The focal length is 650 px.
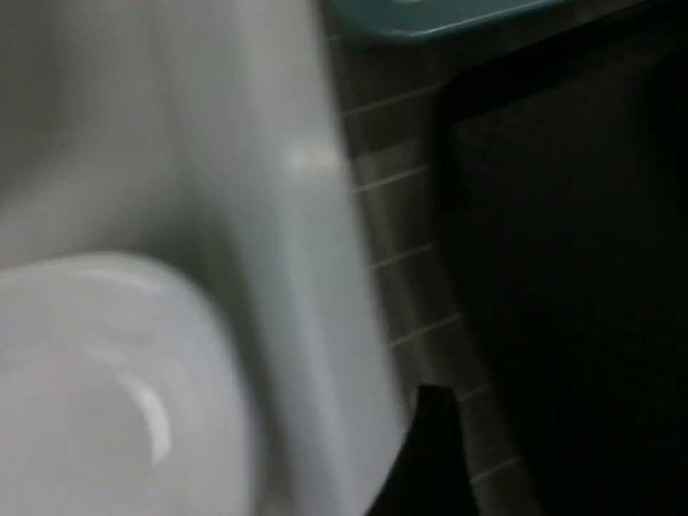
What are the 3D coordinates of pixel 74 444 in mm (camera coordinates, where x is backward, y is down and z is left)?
(-226, 64, 92)

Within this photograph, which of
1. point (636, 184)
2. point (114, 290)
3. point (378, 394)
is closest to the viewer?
point (378, 394)

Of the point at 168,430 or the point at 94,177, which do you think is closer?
the point at 168,430

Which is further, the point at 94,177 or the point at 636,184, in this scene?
the point at 636,184

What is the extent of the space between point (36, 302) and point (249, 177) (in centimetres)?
9.3

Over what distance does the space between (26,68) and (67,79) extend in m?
0.017

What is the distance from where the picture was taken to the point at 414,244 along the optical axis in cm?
32.1

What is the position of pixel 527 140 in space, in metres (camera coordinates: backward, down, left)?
(-0.340, -0.062, -0.097)

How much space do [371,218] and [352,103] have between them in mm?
59

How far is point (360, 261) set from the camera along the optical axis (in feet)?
0.564

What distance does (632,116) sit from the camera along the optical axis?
0.354m

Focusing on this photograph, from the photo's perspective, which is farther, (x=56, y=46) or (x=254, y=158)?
(x=56, y=46)

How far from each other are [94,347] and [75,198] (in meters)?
0.093

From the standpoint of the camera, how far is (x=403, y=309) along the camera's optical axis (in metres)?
0.315

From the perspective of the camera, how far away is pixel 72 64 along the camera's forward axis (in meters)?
0.299

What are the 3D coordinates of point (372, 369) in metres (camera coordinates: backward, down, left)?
(-0.168, 0.029, -0.007)

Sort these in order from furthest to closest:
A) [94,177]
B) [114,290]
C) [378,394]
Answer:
[94,177]
[114,290]
[378,394]

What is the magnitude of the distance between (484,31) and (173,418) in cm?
25.1

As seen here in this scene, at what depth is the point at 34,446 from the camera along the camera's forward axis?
224 millimetres

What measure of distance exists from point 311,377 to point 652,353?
0.813 ft

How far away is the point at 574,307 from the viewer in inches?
13.14

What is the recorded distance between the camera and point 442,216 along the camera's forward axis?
301 millimetres

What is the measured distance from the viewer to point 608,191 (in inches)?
13.60
